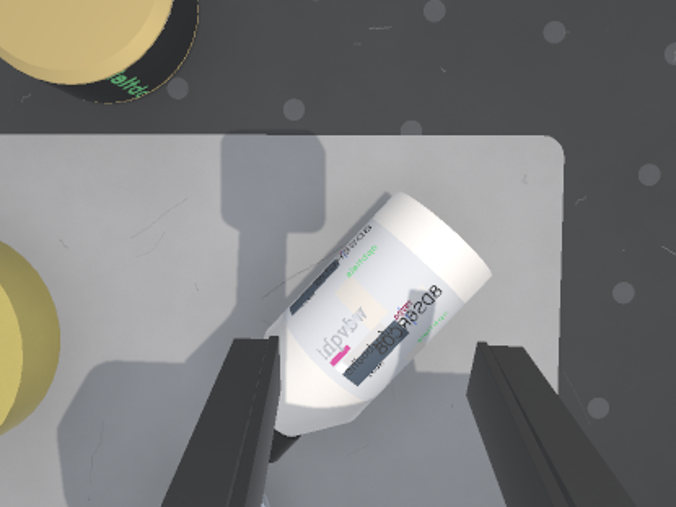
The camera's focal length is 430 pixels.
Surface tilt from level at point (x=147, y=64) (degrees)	90
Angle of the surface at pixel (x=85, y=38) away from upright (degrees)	90
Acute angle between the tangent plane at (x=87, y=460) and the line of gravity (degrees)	90
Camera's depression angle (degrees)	86
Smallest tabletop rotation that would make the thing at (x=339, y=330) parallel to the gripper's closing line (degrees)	49
